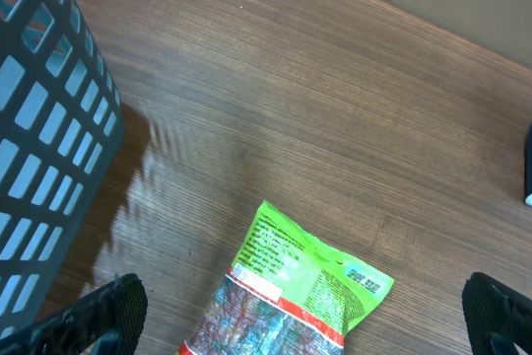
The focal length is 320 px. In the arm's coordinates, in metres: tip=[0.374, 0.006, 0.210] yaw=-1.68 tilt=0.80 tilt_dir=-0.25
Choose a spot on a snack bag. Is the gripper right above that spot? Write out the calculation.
Snack bag: pixel (299, 291)
Going straight down, the gripper lands at: (271, 289)
Gap right in the picture ≈ 0.024 m
Gap up in the picture ≈ -0.001 m
Picture right, in the arm's axes = (cos(yaw), sin(yaw)) = (cos(-1.68), sin(-1.68)) = (-0.109, -0.994)
Picture up, in the arm's axes = (-sin(yaw), cos(yaw)) = (0.994, -0.109)
Move = gap right × picture right + gap up × picture up = 0.024 × (-0.109, -0.994) + (-0.001) × (0.994, -0.109) = (-0.004, -0.024) m
New position = tip + move = (0.374, 0.006) + (-0.004, -0.024) = (0.370, -0.018) m
Length of the move = √((-0.004)² + (-0.024)²) = 0.024 m
Lined up (within 0.02 m)? 0.024 ≥ 0.02, so no
